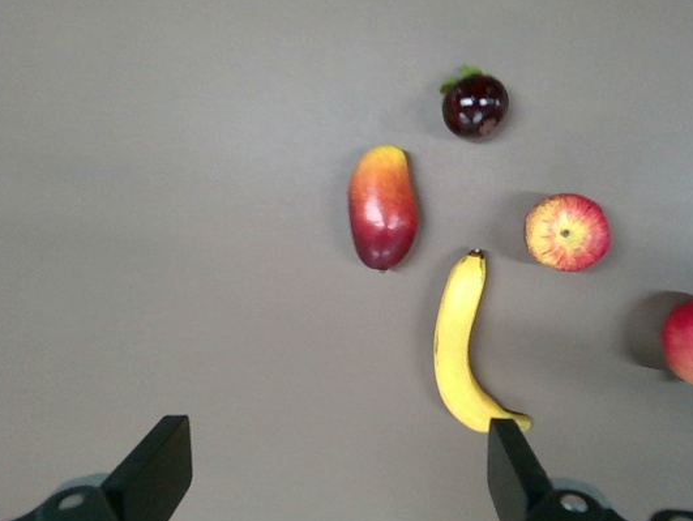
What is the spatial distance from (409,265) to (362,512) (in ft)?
0.954

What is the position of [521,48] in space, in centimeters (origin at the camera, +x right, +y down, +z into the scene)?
(16.9, -20.5, 47.6)

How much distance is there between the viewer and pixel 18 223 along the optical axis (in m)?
0.651

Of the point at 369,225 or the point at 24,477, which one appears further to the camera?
the point at 24,477

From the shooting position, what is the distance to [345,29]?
1.696 ft

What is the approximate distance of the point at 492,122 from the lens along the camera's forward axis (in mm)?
452

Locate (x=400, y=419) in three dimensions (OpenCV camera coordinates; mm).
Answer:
(59, 175, 555)

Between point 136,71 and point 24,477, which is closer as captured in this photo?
point 136,71

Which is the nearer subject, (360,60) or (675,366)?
(675,366)

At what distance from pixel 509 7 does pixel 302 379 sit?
1.458 ft

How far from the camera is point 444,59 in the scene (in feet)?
1.626

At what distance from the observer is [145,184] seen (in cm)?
59.9

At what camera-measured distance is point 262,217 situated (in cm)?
56.6

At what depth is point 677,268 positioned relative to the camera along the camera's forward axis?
1.523 ft

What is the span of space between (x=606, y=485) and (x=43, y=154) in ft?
2.431

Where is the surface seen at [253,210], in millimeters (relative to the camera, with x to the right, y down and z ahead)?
(-103, -55, 568)

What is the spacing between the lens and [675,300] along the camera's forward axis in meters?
0.468

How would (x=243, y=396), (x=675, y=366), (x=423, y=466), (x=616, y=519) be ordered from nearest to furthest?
(x=616, y=519) < (x=675, y=366) < (x=423, y=466) < (x=243, y=396)

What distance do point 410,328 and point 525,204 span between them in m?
0.175

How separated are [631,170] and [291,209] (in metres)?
0.344

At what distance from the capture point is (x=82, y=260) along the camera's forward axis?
24.94 inches

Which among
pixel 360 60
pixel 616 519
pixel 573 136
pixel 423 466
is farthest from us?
pixel 423 466

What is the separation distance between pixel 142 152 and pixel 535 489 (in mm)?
584
